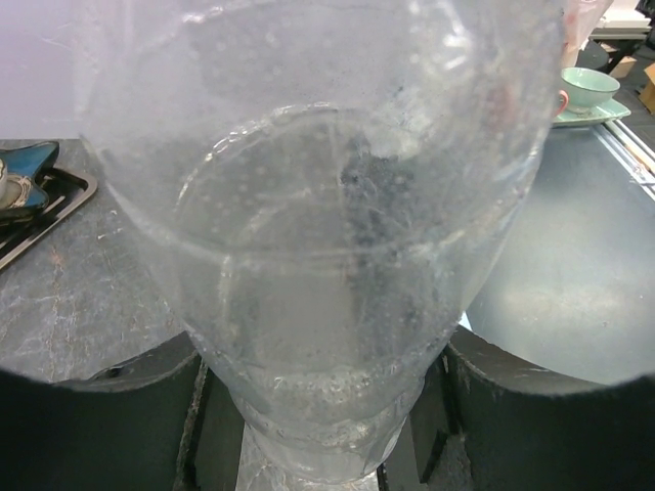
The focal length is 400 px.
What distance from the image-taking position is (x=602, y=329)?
1.542 ft

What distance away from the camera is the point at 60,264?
496 mm

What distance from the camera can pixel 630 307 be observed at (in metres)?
0.494

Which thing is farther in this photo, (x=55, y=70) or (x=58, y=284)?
(x=55, y=70)

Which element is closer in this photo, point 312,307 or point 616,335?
point 312,307

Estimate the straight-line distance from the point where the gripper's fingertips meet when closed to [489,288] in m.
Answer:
0.406

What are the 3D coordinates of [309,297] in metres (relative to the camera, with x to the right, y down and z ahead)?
(-0.004, 0.008, 0.063)

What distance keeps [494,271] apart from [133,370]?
510 millimetres

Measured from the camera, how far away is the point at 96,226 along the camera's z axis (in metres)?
0.542

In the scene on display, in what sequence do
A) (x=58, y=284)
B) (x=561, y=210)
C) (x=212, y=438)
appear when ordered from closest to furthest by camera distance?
(x=212, y=438) < (x=58, y=284) < (x=561, y=210)

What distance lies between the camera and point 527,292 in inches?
19.78

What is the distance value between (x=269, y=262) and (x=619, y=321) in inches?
21.78

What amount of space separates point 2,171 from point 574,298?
2.528 ft

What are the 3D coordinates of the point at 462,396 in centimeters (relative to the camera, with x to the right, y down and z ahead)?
(2.5, 2.9, 7.8)

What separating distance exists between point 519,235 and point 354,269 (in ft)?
1.867

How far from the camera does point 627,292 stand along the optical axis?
510 millimetres

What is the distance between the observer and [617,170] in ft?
2.258

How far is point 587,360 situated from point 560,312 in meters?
0.063

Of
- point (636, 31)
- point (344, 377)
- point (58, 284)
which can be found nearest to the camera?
point (344, 377)

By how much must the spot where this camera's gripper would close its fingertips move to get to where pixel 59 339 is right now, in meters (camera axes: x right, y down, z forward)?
(-0.294, 0.081, 0.281)

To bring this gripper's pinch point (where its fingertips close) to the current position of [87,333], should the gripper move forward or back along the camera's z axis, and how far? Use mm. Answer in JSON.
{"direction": "forward", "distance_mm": 286}

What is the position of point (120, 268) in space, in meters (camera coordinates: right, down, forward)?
(-0.265, 0.027, 0.496)

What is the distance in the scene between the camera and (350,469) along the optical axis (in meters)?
0.081

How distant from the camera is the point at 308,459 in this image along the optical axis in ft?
0.256

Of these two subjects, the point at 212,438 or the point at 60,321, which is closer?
the point at 212,438

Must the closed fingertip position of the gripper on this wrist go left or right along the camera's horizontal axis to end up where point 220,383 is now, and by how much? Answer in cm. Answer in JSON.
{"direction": "left", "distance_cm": 2.6}

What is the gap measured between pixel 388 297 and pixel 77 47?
0.744m
